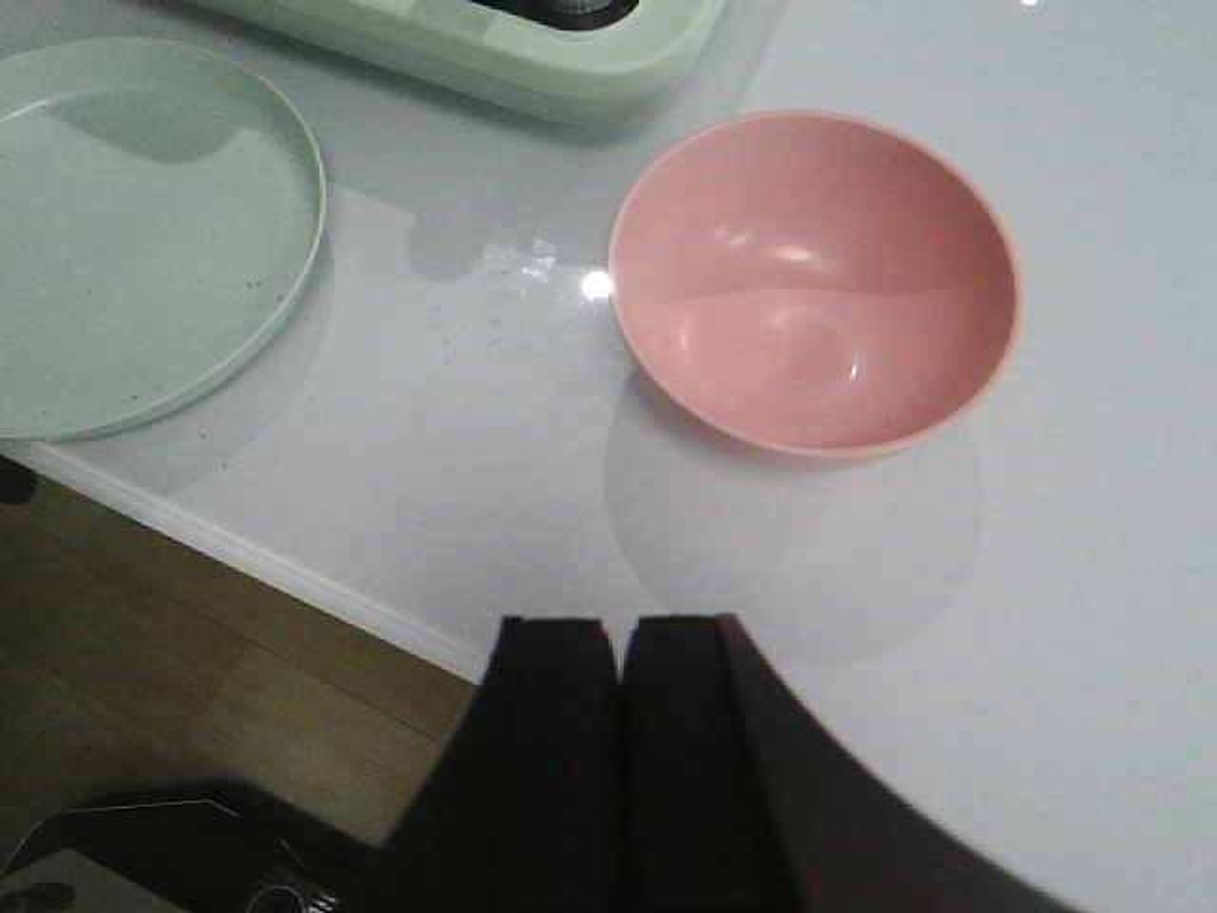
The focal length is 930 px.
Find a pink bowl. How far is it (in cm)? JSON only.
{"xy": [818, 284], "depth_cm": 36.0}
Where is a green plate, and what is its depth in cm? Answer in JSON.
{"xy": [162, 181], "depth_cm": 38.4}
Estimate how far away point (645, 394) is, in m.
0.356
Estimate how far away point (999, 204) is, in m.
0.394
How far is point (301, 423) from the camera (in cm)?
34.5
